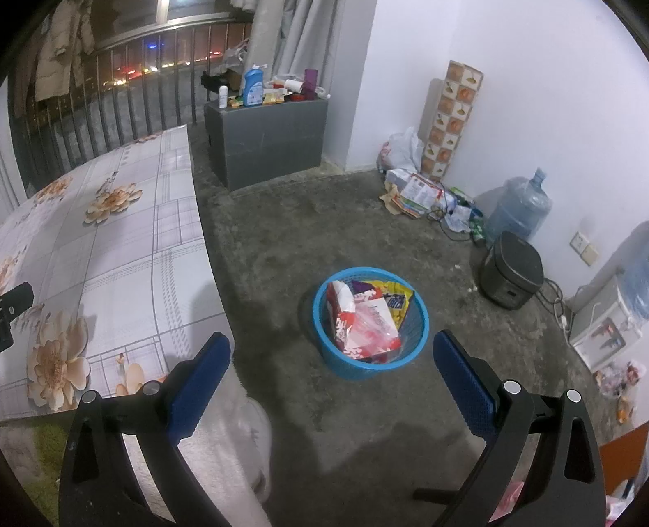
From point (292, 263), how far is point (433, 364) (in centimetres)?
56.5

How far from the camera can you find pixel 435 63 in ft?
3.35

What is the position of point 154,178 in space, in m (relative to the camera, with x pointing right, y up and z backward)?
(-0.274, 0.136, -0.323)

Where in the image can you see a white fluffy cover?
(227, 447)

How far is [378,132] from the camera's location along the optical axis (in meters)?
1.25

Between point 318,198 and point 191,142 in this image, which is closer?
point 318,198

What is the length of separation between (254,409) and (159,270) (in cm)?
42.1

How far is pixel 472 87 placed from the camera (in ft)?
2.87

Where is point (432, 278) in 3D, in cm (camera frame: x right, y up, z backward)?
(40.8, -5.5, -89.5)

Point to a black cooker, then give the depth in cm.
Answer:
(511,275), 71.5 cm

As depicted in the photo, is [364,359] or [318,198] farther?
[318,198]

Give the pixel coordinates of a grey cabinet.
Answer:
[268, 140]

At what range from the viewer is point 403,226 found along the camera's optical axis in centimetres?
107.9

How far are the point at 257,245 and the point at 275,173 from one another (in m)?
0.50

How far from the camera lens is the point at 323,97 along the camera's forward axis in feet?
3.56

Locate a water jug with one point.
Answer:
(519,205)

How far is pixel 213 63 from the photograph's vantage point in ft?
5.06

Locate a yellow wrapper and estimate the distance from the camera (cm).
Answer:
(398, 300), 54.0 cm

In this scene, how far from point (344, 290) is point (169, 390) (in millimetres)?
439

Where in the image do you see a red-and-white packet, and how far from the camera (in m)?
(363, 320), 0.518 m

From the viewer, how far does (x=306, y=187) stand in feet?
3.94

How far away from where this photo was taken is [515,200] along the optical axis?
873 mm

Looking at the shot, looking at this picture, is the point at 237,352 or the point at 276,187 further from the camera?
the point at 276,187
